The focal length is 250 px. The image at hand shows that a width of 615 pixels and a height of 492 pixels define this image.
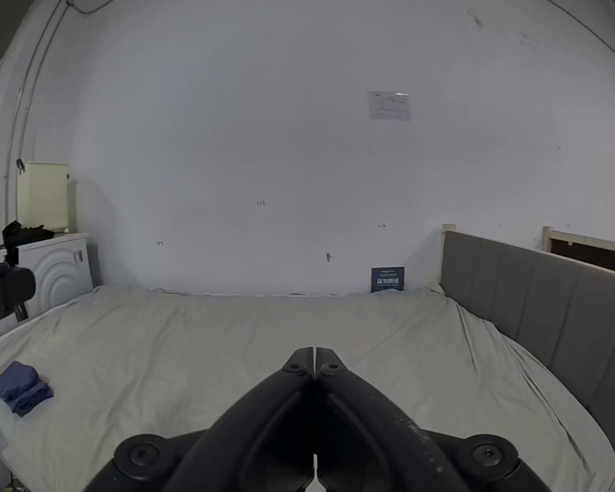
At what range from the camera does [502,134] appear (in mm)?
1068

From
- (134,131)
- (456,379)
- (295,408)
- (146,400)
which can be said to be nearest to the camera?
(295,408)

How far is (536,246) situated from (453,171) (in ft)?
2.64

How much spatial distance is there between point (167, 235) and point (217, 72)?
0.98m

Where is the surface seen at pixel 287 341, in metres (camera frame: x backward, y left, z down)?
(-0.754, 0.067, 0.302)

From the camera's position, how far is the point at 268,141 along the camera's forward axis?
1.18m

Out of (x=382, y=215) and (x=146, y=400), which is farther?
(x=382, y=215)

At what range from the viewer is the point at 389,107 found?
1.11 m

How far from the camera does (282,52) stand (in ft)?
3.61

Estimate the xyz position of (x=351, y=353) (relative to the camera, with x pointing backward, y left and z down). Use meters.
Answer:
(-0.659, -0.122, 0.308)

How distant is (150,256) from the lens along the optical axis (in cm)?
131.6

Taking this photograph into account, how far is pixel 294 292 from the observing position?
128.8cm

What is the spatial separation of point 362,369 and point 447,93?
141.7cm

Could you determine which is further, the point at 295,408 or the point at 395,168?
the point at 395,168

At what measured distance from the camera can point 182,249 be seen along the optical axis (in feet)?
4.25

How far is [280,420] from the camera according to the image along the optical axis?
0.06 meters

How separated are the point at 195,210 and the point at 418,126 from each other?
1.27 meters

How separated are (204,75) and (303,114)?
2.184 feet

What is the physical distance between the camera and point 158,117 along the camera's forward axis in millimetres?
1197

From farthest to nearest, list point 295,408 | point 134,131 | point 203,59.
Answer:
point 134,131, point 203,59, point 295,408

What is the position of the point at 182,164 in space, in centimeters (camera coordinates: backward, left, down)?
(-122.7, 69.9, -45.0)

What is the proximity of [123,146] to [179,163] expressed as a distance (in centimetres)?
50.5

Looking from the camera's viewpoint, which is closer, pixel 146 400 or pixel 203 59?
pixel 146 400
